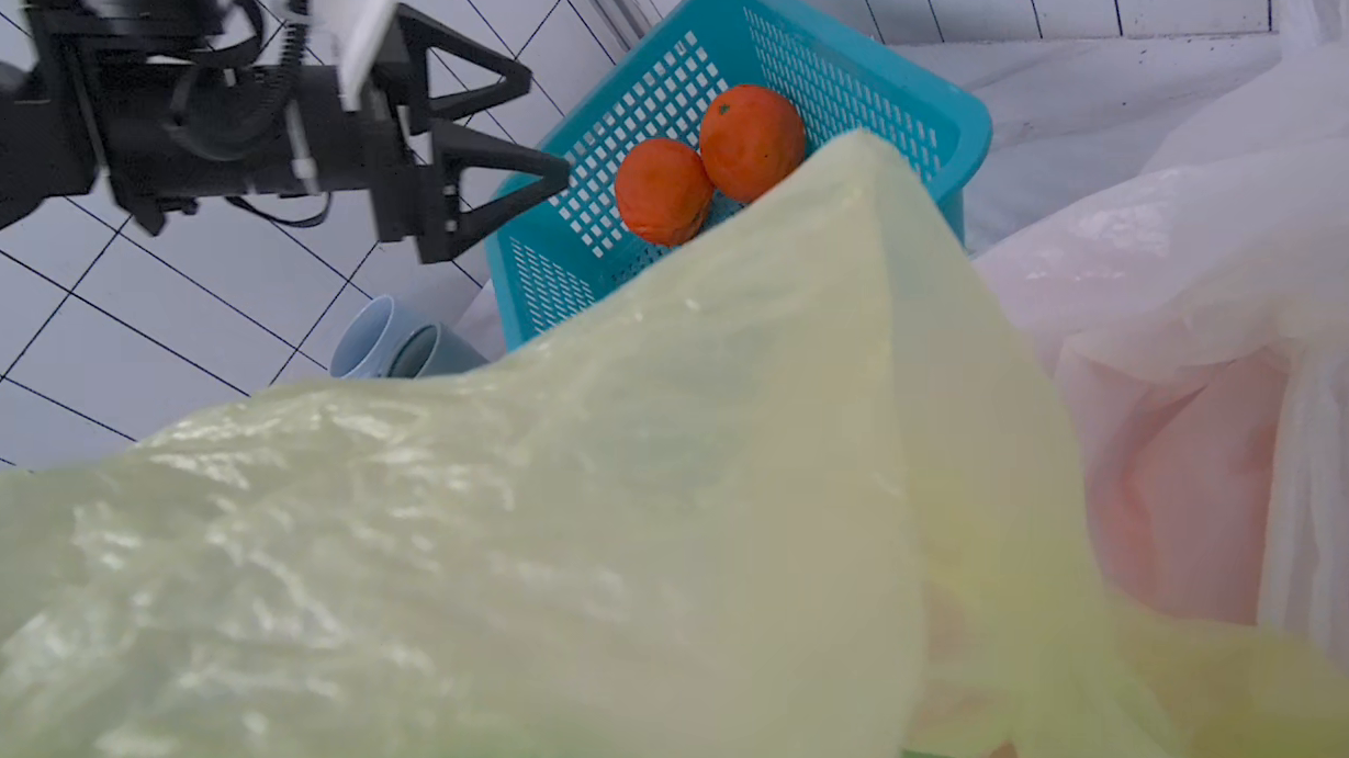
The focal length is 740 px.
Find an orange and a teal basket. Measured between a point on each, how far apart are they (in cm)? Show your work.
Orange: pixel (750, 120), depth: about 50.1 cm
Teal basket: pixel (742, 33), depth: about 54.8 cm
Gap in the image plane: about 7.8 cm
Depth gap = 54.8 - 50.1 = 4.7 cm
Total distance = sqrt(gap in the image plane^2 + depth gap^2) = sqrt(7.8^2 + 4.7^2) = 9.1 cm
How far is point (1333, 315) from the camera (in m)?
0.197
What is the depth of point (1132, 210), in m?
0.228
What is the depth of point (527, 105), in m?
0.795
